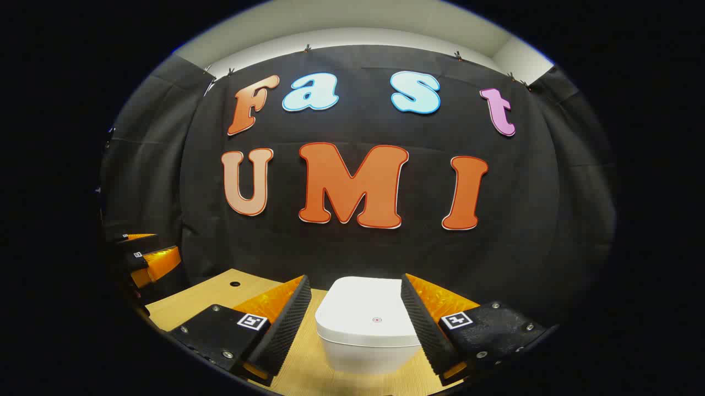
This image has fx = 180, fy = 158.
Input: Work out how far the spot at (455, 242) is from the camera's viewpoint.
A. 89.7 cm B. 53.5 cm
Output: B
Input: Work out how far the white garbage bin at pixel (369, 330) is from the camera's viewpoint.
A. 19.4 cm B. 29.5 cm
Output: A
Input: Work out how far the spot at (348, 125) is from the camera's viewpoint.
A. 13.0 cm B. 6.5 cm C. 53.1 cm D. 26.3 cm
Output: C
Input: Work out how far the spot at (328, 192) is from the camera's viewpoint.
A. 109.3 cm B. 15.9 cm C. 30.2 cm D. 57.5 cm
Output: D
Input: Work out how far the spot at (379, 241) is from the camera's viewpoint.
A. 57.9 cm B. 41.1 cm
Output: A
